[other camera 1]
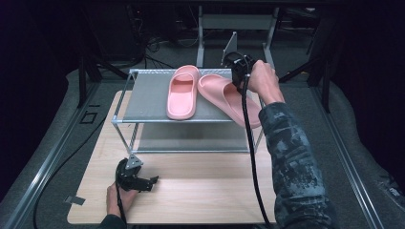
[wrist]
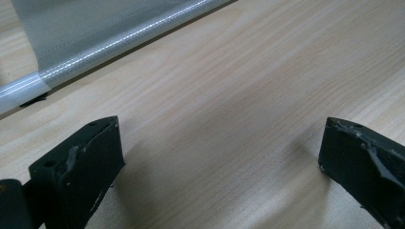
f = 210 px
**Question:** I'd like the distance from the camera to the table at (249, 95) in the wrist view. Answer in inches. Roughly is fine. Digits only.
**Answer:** 5

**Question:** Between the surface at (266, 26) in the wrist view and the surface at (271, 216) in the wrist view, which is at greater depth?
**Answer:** surface at (266, 26) in the wrist view

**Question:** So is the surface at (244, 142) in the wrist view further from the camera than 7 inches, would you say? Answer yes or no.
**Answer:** no

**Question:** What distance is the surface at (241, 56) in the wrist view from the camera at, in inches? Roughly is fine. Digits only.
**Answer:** 5

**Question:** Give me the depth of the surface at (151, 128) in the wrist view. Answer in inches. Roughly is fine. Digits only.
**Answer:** 4

